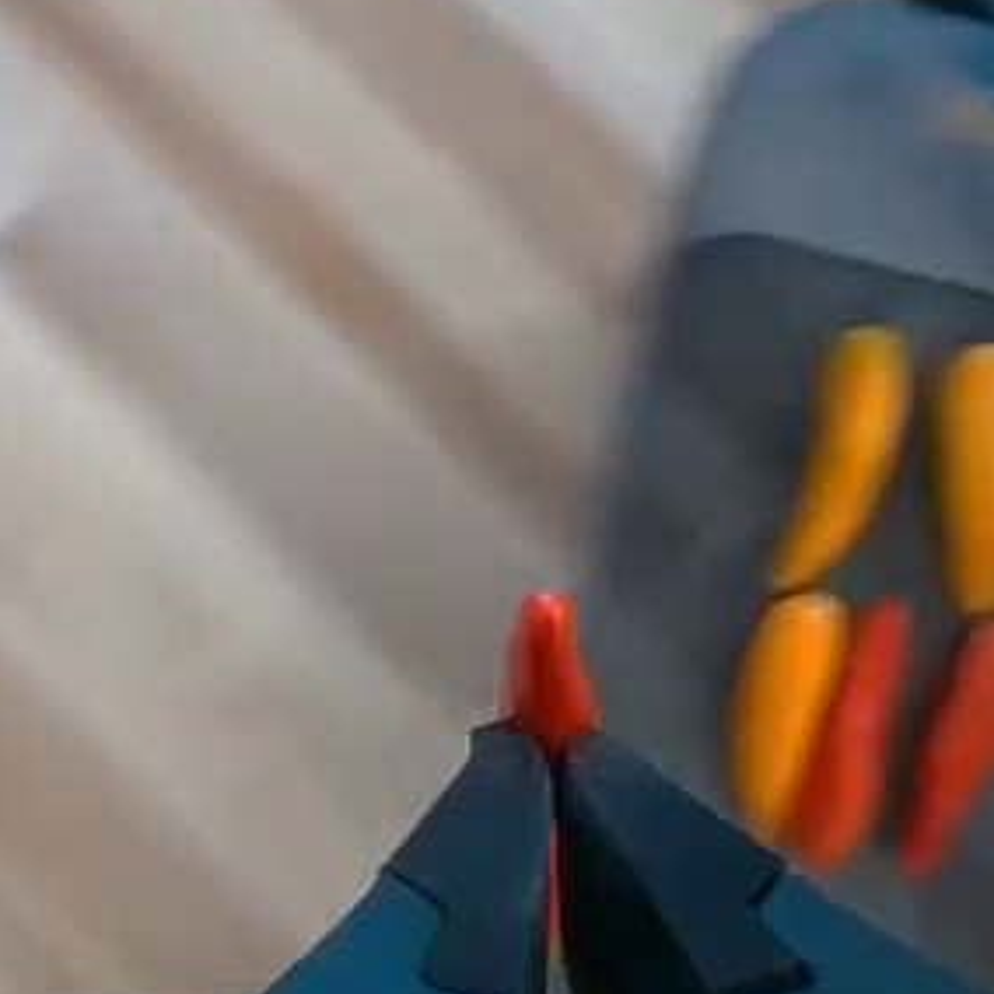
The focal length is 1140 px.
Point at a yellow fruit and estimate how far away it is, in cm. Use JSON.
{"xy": [862, 404], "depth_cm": 23.5}
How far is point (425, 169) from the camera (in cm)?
24.9
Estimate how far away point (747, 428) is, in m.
0.251
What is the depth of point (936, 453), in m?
0.250
